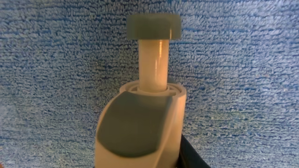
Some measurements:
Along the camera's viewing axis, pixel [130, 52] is 10.0 cm out.
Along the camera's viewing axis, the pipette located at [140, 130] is 5.9 cm out.
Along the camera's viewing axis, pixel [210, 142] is 11.9 cm out.
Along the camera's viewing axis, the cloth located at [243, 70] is 9.7 cm out.
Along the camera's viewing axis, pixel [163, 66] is 7.0 cm out.
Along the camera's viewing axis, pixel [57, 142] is 13.6 cm out.
